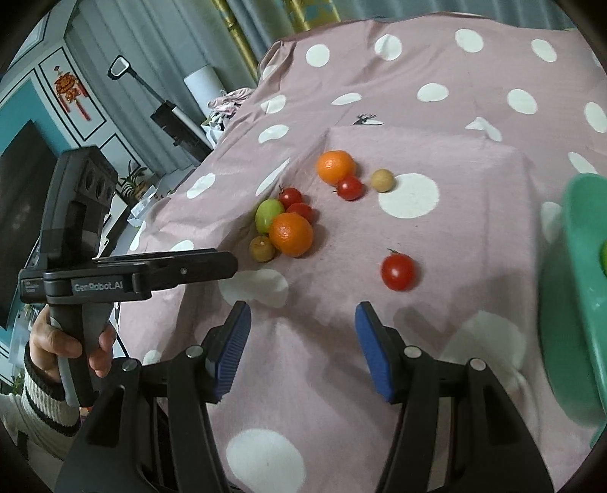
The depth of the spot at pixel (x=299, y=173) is 29.4 centimetres.
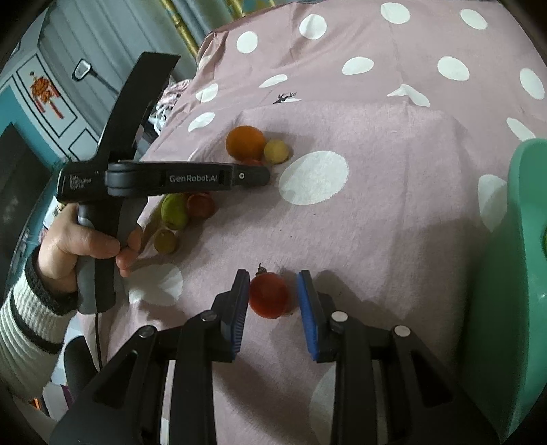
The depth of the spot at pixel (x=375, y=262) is 12.0 centimetres.
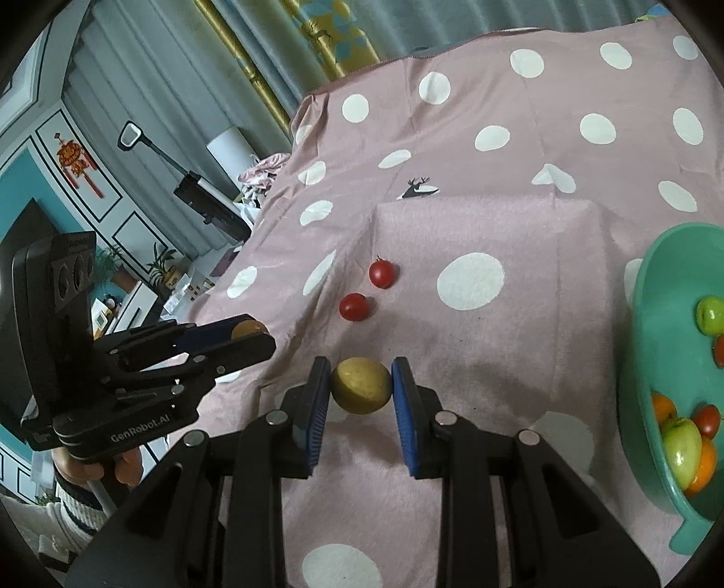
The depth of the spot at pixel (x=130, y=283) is 161.4 centimetres.
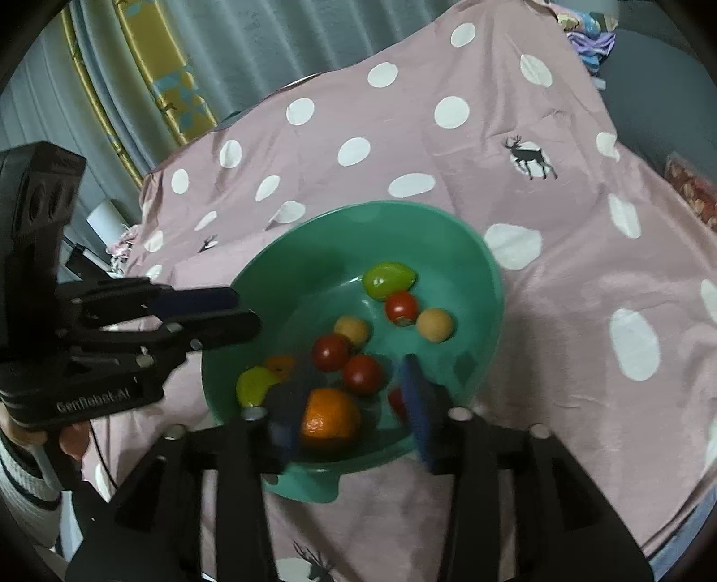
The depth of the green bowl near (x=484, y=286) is 15.5 centimetres.
